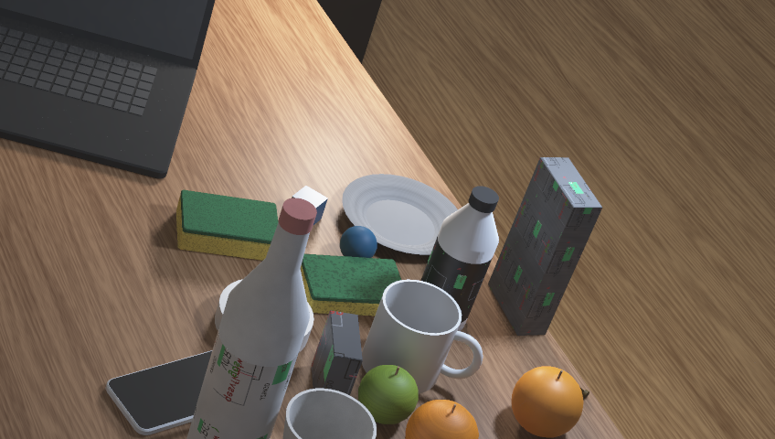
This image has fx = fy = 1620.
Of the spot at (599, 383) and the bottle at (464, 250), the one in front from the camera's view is the bottle at (464, 250).
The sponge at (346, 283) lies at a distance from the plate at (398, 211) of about 0.2 meters.
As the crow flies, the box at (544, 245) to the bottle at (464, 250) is 0.1 meters.
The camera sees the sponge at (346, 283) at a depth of 1.8 meters.
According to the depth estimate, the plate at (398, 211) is 2.0 meters from the camera.
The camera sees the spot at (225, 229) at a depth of 1.8 meters.
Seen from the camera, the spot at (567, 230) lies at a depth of 1.7 meters.
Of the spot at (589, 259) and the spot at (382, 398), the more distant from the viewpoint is the spot at (589, 259).
